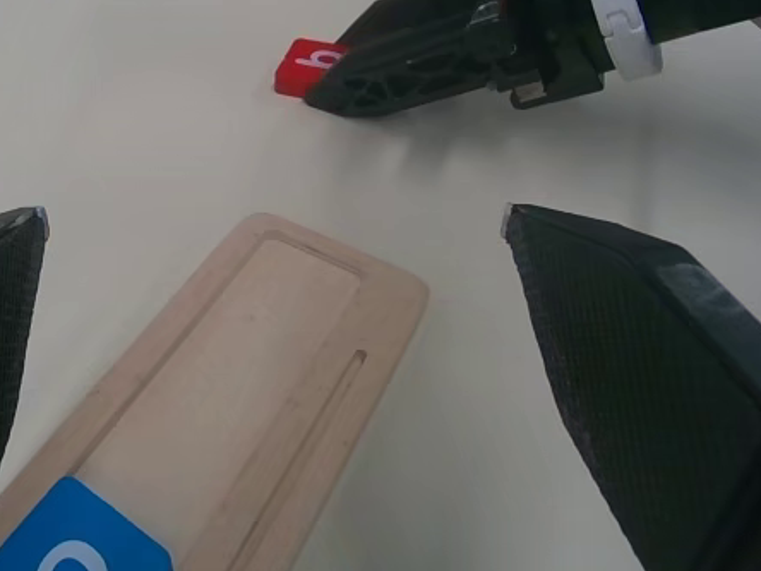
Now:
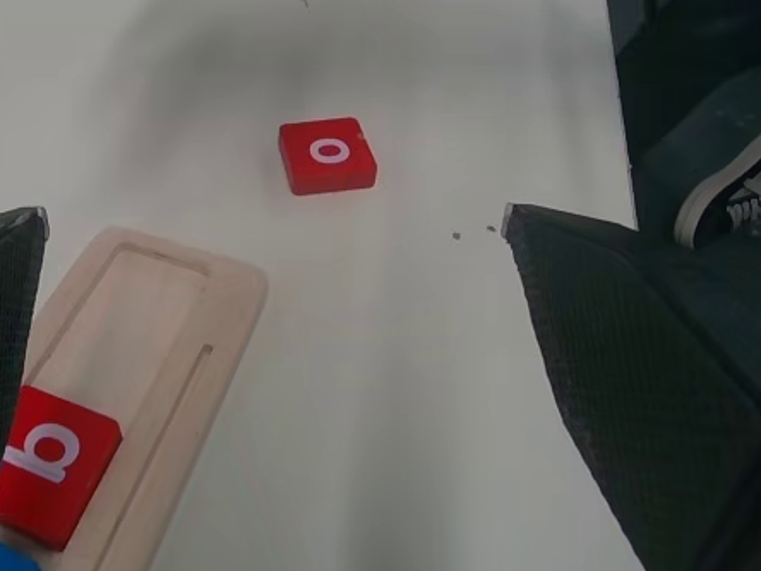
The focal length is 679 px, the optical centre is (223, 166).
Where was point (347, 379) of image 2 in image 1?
[513, 419]
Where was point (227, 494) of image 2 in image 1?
[368, 518]
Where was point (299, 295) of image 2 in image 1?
[462, 317]
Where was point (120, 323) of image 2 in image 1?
[266, 312]
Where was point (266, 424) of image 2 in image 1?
[418, 450]
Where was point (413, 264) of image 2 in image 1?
hidden
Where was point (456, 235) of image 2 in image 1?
hidden
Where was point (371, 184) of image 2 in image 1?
hidden
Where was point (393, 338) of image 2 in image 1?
hidden
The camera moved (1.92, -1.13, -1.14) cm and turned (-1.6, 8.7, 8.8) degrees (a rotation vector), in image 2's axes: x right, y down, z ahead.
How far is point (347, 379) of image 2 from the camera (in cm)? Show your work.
Same point in image 1: (513, 419)
Lens distortion: small
Corrected for the turn = (513, 419) rotated by (1.6, -8.7, -8.8) degrees = (427, 348)
Parallax in x = 427 − 347 = 80 px
Pixels from centre = 427 − 223 = 204 px
Depth = (focal length × move right − pixels from centre × move ahead) ÷ parallax = (679 × 1.92 − 204 × (-1.14)) ÷ 80 = (1303.68 − (-232.56)) ÷ 80 = 1536.24 ÷ 80 = 19.2 cm
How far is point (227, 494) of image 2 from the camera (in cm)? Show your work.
Same point in image 1: (368, 518)
Lens distortion: small
Corrected for the turn = (368, 518) rotated by (1.6, -8.7, -8.8) degrees = (310, 468)
Parallax in x = 310 − 227 = 83 px
Pixels from centre = 310 − 223 = 87 px
Depth = (focal length × move right − pixels from centre × move ahead) ÷ parallax = (679 × 1.92 − 87 × (-1.14)) ÷ 83 = (1303.68 − (-99.18)) ÷ 83 = 1402.86 ÷ 83 = 16.9 cm
